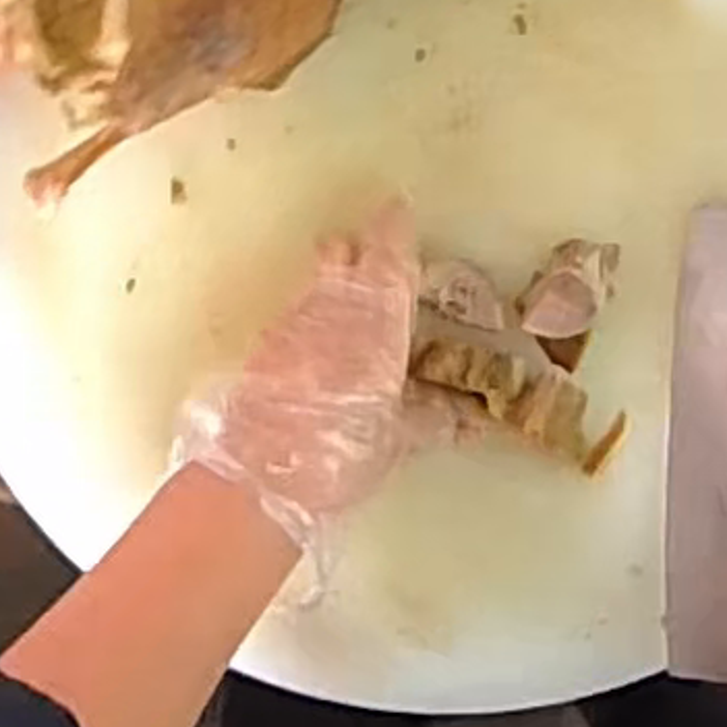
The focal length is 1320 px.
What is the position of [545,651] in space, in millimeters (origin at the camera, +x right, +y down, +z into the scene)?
(82, 129, 590)

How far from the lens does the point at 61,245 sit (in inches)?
23.33

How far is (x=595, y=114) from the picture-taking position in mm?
587

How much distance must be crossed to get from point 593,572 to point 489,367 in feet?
0.341

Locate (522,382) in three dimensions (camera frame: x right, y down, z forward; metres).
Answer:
(0.072, 0.008, 0.586)

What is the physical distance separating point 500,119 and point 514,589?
213mm

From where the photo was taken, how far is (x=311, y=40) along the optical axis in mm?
569

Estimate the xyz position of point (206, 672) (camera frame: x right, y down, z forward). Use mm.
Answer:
(-51, 101, 442)

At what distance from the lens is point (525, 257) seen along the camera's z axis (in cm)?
59.7

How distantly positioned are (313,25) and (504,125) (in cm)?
9.8

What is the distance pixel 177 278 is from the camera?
0.610 m

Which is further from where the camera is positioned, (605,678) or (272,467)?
(605,678)

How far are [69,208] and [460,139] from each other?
0.581ft

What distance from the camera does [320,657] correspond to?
1.886 feet

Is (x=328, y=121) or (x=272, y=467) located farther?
(x=328, y=121)

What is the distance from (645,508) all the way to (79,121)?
295 millimetres

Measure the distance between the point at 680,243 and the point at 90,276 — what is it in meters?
0.265

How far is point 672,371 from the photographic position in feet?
1.904

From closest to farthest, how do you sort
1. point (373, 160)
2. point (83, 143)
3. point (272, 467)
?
point (272, 467)
point (83, 143)
point (373, 160)

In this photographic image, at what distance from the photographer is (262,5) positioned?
553 mm

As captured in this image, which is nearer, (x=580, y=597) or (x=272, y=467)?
(x=272, y=467)

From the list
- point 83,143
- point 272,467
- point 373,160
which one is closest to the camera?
point 272,467

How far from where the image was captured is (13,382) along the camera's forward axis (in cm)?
60.2
